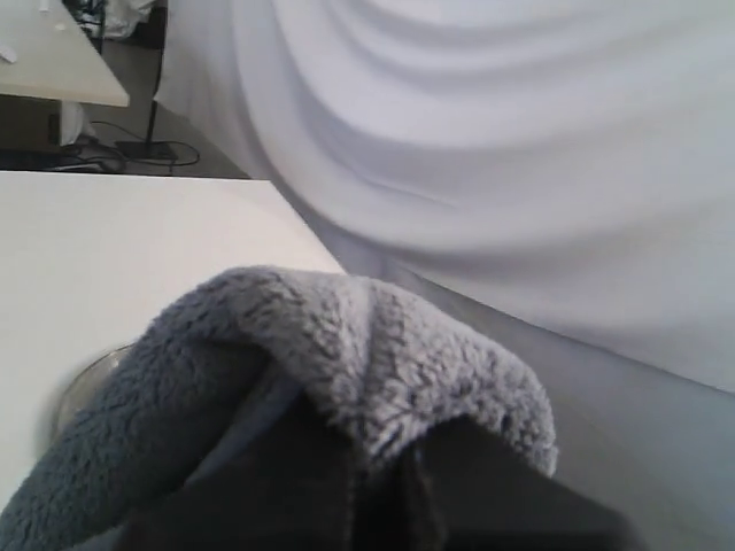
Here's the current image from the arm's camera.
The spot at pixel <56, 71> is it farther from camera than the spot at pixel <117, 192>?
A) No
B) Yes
B) Yes
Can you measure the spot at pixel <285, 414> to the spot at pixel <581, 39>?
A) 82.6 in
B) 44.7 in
B) 44.7 in
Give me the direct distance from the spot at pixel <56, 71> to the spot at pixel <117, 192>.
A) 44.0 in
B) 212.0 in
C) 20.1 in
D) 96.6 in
A) 44.0 in
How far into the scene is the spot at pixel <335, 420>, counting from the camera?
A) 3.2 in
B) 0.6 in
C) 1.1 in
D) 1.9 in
A) 3.2 in
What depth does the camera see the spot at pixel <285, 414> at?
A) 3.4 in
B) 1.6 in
A) 3.4 in
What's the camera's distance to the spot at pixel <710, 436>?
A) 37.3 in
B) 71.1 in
A) 37.3 in
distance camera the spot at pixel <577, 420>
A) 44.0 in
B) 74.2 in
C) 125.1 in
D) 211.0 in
A) 44.0 in
